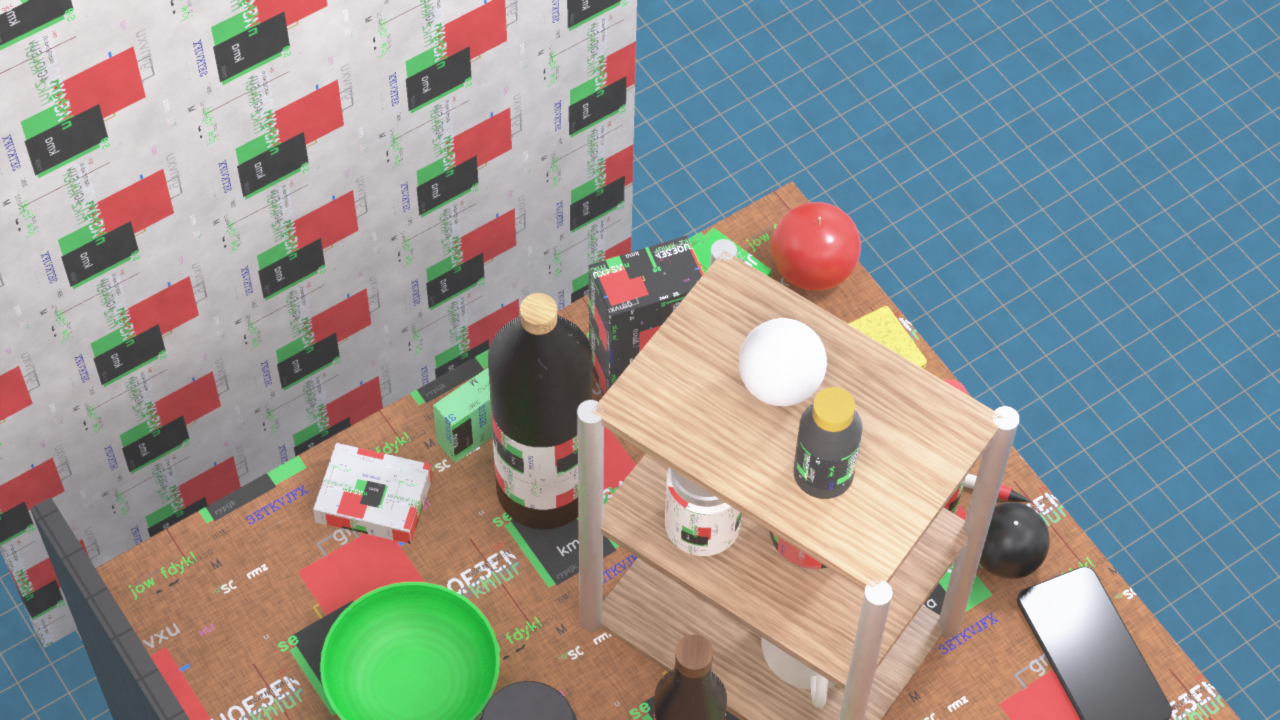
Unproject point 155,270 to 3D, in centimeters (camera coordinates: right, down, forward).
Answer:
(-47.6, -8.8, 263.9)

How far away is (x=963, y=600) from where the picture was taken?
231.7 centimetres

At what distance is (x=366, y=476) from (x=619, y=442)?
0.236 m

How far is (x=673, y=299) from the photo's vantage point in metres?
2.361

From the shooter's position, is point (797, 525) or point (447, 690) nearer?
point (797, 525)

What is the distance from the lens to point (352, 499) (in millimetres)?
2413

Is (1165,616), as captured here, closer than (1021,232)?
Yes

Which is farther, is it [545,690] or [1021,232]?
[1021,232]

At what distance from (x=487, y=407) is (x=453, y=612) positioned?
0.630 feet

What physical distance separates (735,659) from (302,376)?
2.619ft

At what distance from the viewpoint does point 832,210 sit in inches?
99.35

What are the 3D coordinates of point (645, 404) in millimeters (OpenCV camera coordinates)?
(4, 34, 2059)

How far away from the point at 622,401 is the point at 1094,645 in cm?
56.4

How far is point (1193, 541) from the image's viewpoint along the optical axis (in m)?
3.183

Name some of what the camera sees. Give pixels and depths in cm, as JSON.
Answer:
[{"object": "phone", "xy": [1092, 649], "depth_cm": 236.9}, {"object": "box", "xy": [373, 493], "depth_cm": 241.6}]

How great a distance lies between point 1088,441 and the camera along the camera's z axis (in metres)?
3.249

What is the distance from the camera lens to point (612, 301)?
2.353m

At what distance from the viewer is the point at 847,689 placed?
2126 millimetres
